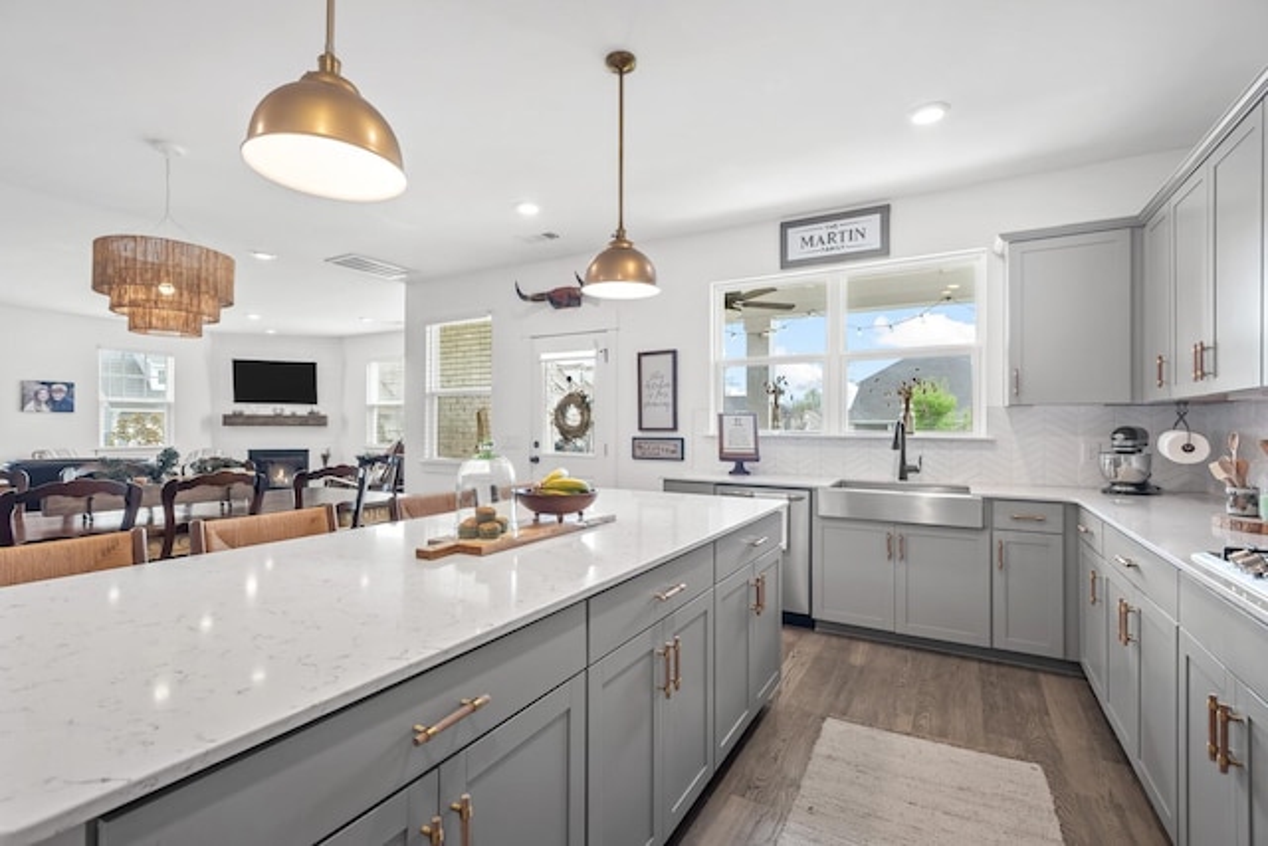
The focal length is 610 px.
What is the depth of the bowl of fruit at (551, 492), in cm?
200.6
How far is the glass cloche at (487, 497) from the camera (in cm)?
186.1
